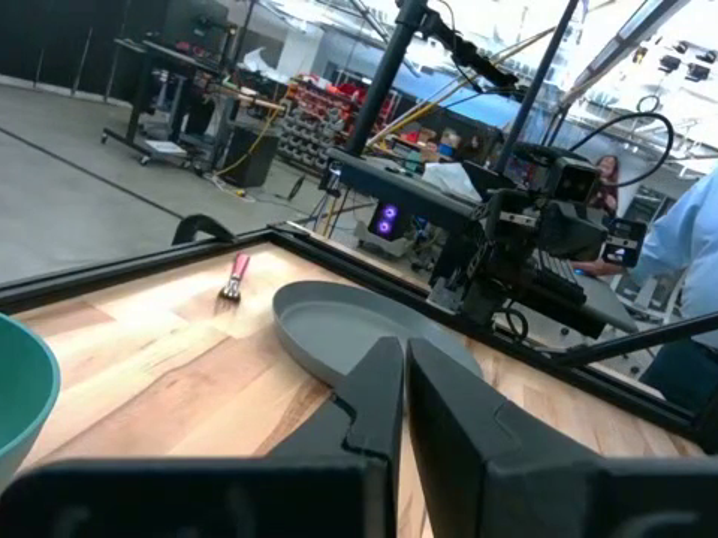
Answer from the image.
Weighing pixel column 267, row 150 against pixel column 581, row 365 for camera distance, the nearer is pixel column 581, row 365.
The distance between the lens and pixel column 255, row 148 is 390 cm.
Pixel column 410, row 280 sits 85 cm from the camera.
